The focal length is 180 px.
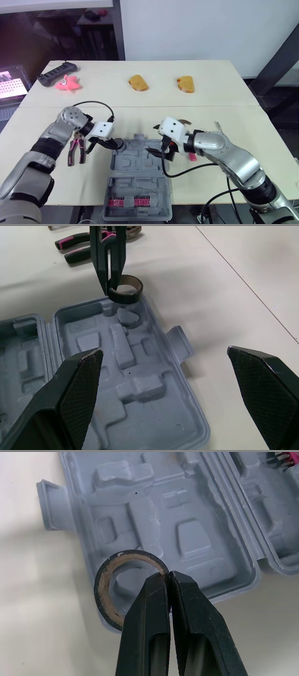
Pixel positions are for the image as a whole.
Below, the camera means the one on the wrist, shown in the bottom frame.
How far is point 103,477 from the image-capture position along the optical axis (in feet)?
0.500

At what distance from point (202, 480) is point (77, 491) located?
106mm

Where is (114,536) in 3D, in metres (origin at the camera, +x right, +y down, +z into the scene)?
(-0.028, -0.022, 0.146)

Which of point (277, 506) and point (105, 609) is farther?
point (277, 506)

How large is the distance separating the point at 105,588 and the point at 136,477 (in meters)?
0.108

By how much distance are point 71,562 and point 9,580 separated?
0.164 feet

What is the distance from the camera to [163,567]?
107 mm

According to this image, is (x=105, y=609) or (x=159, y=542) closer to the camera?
(x=105, y=609)

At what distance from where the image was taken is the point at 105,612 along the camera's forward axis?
89 mm

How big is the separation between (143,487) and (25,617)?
0.457 ft

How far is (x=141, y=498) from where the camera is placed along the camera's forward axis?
15.0 cm

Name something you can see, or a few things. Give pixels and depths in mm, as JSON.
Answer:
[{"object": "black tape roll", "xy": [105, 597], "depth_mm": 90}]

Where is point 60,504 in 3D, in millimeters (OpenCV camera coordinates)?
(-67, -45, 138)

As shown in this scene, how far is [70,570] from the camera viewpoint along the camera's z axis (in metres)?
0.146

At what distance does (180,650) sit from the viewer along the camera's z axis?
0.069 meters

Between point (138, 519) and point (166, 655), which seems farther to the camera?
point (138, 519)

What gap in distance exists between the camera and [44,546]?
15.0 cm

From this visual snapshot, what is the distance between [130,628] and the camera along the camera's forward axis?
61mm
